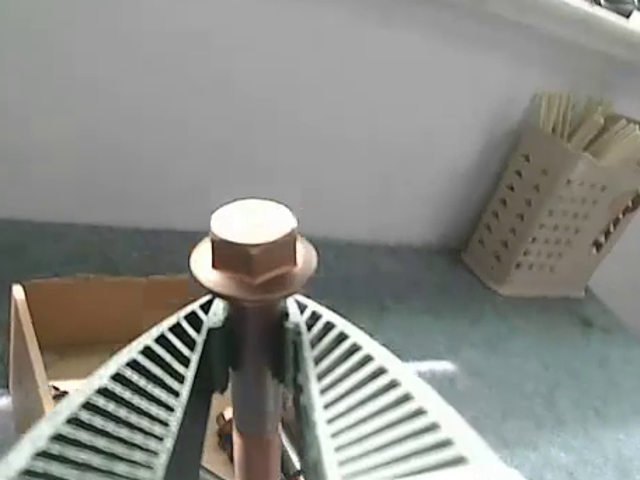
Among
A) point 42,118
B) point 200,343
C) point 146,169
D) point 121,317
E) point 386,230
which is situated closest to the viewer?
point 200,343

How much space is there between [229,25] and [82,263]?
0.655 ft

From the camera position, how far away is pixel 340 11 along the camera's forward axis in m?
0.47

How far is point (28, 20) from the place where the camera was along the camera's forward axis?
37.7cm

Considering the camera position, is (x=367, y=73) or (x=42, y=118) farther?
(x=367, y=73)

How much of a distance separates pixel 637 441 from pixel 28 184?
20.12 inches

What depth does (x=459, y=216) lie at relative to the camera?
2.216 ft

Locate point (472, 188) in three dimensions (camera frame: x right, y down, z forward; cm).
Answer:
(15.6, -5.3, 65.9)

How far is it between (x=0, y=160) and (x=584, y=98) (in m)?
0.54

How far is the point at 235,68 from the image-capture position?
1.508 feet

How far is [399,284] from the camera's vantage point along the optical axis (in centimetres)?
59.3

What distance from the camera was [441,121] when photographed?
1.919ft

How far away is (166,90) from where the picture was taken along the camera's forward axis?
1.459ft

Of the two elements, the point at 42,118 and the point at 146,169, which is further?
the point at 146,169

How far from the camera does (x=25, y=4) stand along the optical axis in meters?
0.37

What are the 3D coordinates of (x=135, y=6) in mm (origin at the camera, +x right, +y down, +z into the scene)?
(-120, -153, 401)

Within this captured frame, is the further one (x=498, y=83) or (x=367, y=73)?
(x=498, y=83)

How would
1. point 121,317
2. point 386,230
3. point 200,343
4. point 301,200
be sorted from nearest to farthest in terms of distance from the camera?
point 200,343, point 121,317, point 301,200, point 386,230

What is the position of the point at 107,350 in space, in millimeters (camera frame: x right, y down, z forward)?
(-130, 67, 382)

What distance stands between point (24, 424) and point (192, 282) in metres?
0.13

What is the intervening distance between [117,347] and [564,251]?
466mm

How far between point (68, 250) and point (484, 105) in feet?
1.28

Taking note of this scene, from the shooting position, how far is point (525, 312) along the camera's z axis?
0.65m
